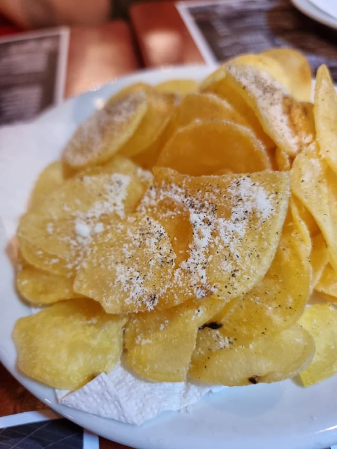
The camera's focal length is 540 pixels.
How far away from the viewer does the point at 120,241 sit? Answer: 22.1 cm from the camera.
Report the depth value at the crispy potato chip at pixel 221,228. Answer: Looks like 20.9 cm.
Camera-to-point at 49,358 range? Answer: Somewhere near 21.0 cm.
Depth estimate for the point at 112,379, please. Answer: 21.0 cm or so.
